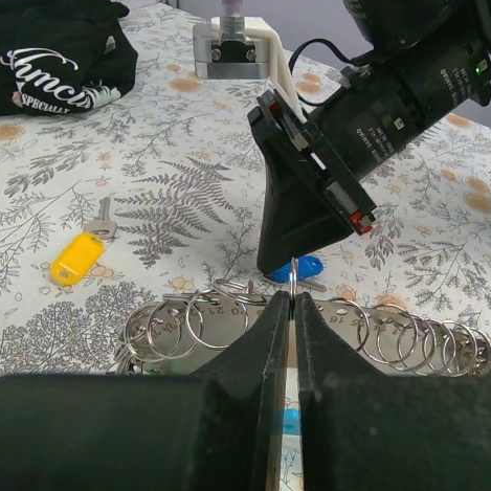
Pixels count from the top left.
The physical width of the yellow-tagged key seen at (83,252) comes out to 0.02 m.
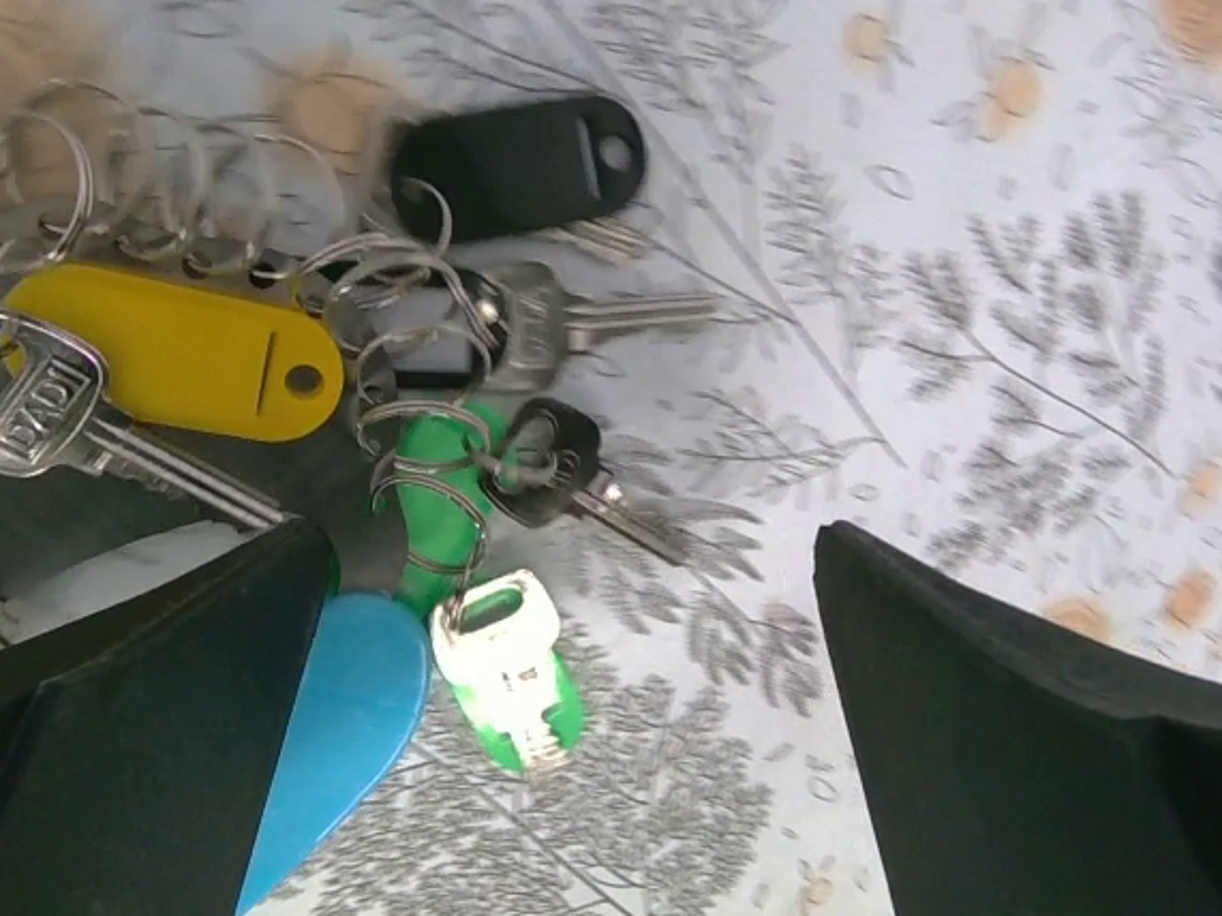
The physical width of the tag seen at (516,692) comes out to 0.02 m.
